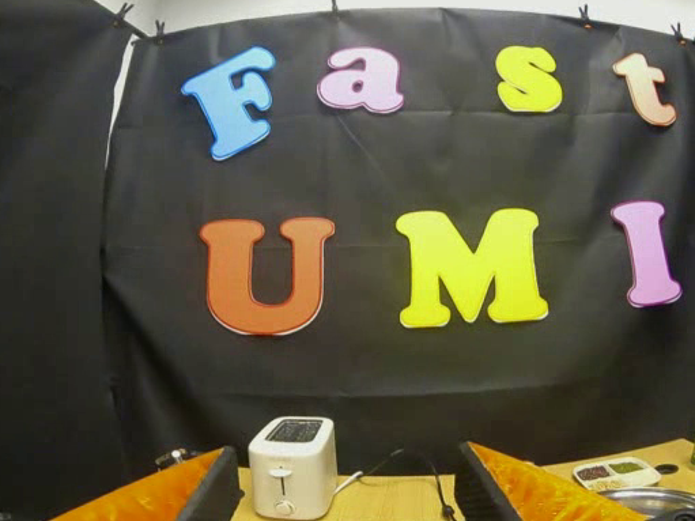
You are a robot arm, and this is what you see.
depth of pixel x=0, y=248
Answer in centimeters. 66 cm
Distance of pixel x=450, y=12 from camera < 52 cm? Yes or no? No
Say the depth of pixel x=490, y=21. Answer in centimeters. 109 cm
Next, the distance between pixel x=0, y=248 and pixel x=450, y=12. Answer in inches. 54 in
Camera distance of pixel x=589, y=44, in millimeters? 1063 mm
